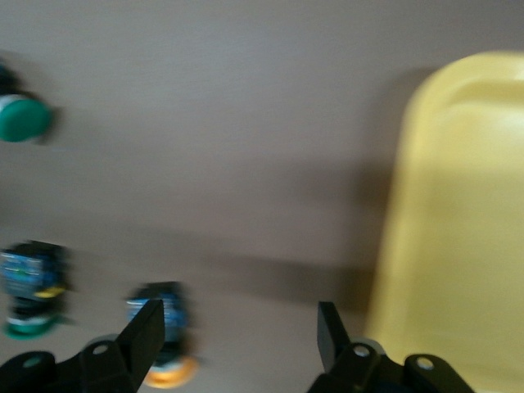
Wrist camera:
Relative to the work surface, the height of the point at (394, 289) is 30 mm.
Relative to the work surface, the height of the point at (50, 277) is 16 mm.
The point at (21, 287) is 27 mm above the work surface.
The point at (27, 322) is 27 mm above the work surface.
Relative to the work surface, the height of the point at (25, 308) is 26 mm.
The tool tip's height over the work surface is 86 mm.
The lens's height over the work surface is 229 mm.
